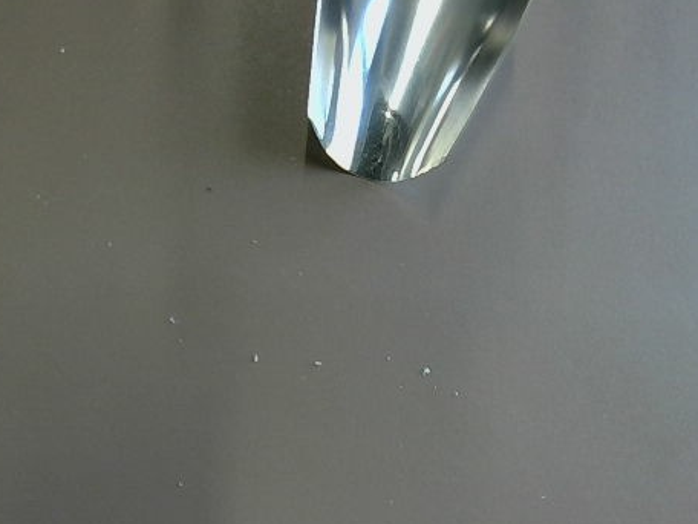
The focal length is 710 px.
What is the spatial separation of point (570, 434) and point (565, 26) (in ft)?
0.67

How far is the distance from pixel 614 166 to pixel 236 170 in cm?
18.9

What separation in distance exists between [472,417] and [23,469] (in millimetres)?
207

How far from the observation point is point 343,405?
33.2 cm

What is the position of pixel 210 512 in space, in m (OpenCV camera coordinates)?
(-0.063, 0.114, 0.320)

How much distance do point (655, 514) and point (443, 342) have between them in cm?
13.1

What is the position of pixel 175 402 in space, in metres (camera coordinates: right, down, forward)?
(-0.080, 0.065, 0.325)

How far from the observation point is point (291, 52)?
35.4 centimetres

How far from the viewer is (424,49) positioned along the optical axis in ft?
1.10

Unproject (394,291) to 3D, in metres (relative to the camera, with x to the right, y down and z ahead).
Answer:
(0.022, 0.014, 0.341)

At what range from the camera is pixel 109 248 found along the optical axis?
1.092 ft

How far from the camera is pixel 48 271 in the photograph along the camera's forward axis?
32.9 cm

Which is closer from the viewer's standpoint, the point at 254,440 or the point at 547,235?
the point at 254,440

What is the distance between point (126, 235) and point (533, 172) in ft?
0.66

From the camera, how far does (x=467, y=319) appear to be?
0.34m

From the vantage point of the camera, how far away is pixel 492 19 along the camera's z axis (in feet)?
1.10

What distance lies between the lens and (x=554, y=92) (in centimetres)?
36.1

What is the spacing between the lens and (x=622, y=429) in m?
0.34

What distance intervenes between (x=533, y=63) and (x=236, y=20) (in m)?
0.15

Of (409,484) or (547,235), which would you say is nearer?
(409,484)

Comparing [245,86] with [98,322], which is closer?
[98,322]
